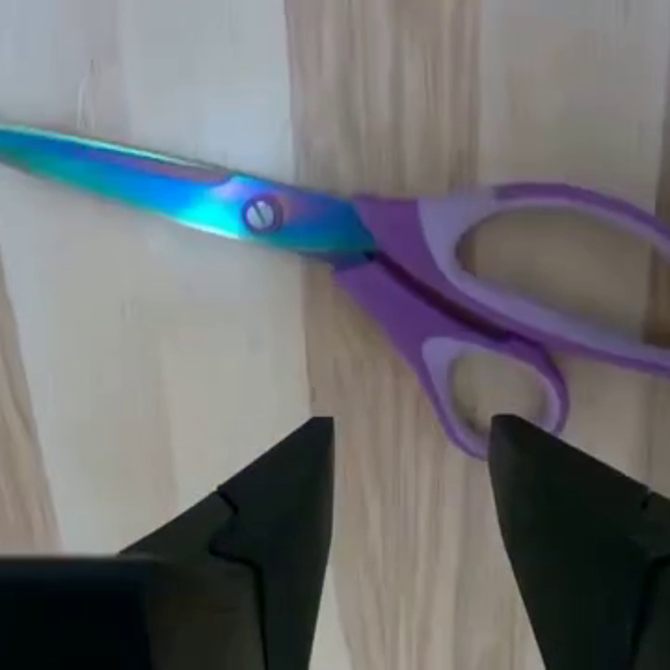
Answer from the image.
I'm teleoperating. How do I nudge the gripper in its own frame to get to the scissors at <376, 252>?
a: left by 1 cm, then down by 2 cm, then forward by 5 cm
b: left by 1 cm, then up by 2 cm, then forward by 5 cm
b
